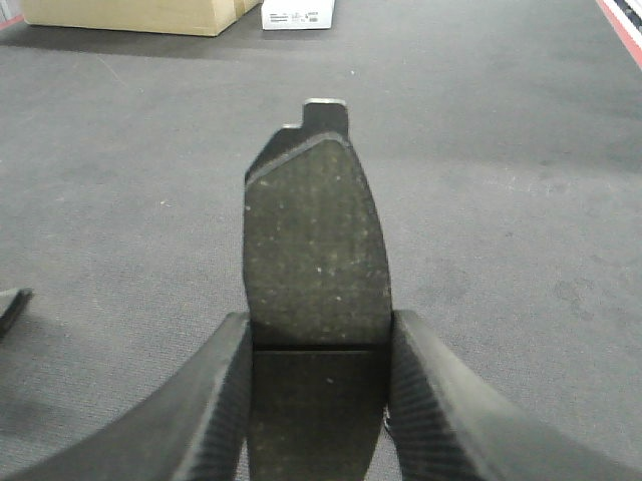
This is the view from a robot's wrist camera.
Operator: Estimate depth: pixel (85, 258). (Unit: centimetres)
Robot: Estimated at 49.7 centimetres.
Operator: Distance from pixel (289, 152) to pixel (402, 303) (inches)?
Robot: ~13.5 inches
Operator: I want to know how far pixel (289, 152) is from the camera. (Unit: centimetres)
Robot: Roughly 11.3 centimetres.
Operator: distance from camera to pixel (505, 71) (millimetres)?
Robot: Close to 815 millimetres.
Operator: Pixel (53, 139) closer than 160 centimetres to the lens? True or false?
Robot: True
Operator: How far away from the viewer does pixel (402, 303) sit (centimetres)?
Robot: It's 43.4 centimetres away.
